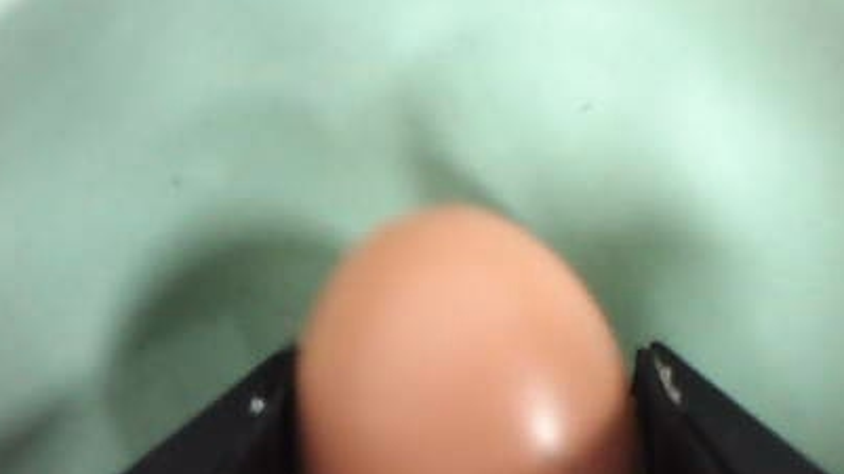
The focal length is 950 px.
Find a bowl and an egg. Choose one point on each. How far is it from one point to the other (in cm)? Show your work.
Bowl: at (329, 30), depth ≈ 12.5 cm
Egg: at (468, 447), depth ≈ 9.7 cm
Offset in the image plane ≈ 4.9 cm
Depth offset = 12.5 − 9.7 = 2.8 cm
Distance = √(offset in the image plane² + depth offset²) = √(4.9² + 2.8²) = 5.6 cm
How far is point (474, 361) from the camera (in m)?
0.101
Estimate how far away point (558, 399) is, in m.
0.101
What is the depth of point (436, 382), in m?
0.100
